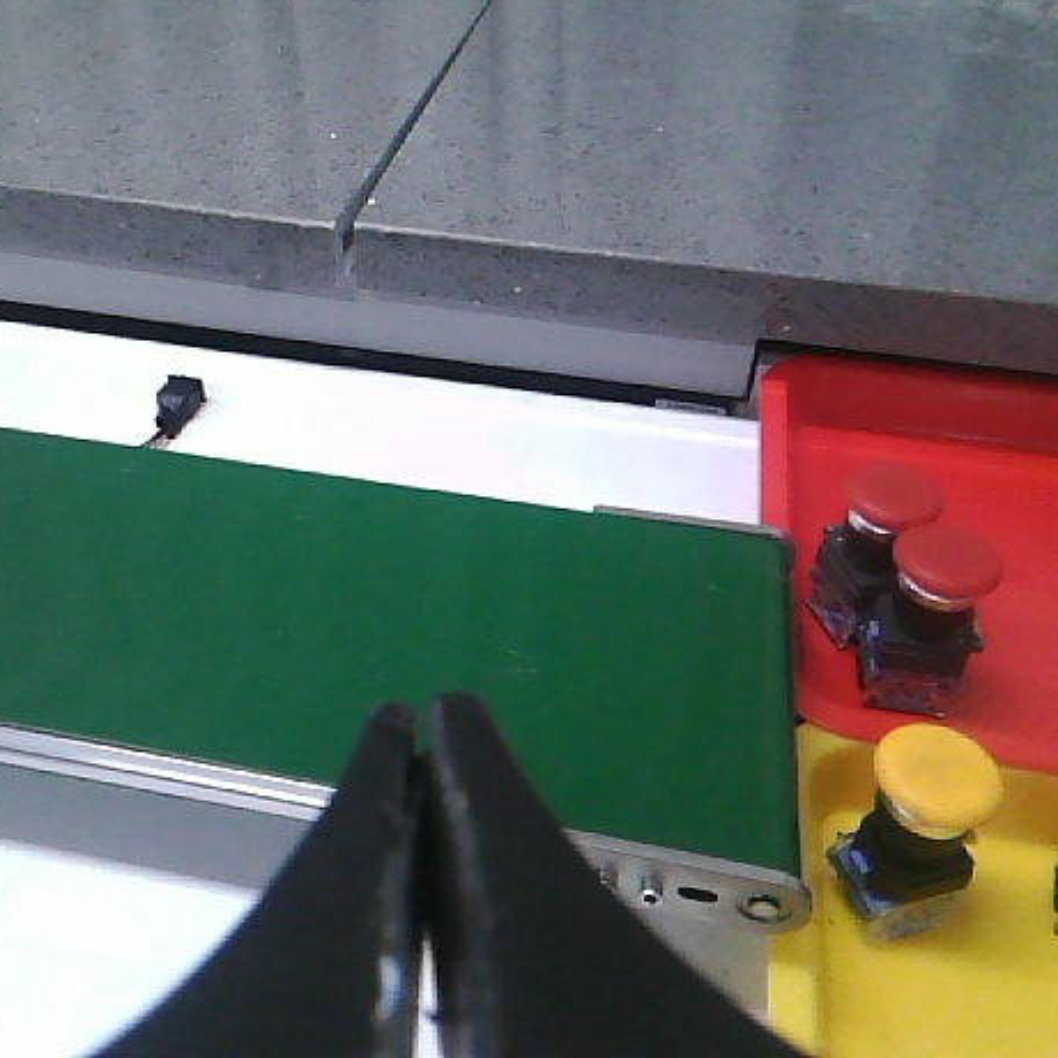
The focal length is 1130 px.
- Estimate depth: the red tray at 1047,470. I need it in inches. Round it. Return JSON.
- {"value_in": 23}
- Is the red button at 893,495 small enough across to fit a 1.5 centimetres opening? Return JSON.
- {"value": false}
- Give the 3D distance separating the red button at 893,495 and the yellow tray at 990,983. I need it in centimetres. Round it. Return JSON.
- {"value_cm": 18}
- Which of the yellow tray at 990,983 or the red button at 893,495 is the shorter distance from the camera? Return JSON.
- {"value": "yellow tray"}
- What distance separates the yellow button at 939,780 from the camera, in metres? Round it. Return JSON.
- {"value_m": 0.35}
